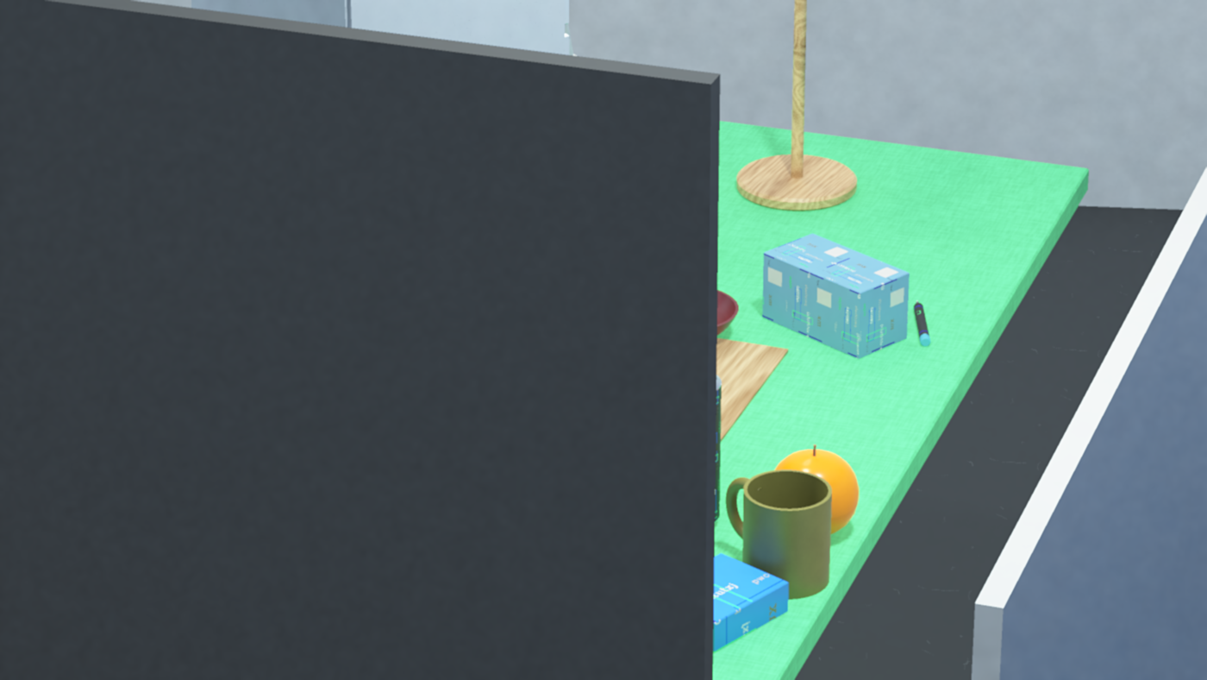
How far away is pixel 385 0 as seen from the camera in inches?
109.19

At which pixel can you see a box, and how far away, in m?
[835, 295], 3.343 m

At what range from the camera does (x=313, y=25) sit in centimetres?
248.4

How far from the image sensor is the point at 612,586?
2.570m

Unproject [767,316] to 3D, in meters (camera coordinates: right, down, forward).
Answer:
(0.157, -0.023, 3.424)

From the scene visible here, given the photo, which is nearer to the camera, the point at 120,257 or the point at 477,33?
the point at 120,257

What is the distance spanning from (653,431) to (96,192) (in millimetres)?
442

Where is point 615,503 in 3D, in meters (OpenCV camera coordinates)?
(0.008, 0.116, 2.541)

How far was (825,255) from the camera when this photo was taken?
339.5 cm

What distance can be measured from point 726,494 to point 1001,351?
2.109 metres

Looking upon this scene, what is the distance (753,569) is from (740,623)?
68mm

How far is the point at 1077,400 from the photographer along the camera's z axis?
490.6 cm

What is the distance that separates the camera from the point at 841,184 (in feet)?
12.113

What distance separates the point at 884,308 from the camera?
3349 millimetres

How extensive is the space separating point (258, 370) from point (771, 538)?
0.519m

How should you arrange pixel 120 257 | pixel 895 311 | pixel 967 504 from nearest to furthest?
1. pixel 120 257
2. pixel 895 311
3. pixel 967 504

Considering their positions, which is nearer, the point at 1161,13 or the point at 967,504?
the point at 967,504

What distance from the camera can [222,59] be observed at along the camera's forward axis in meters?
2.502
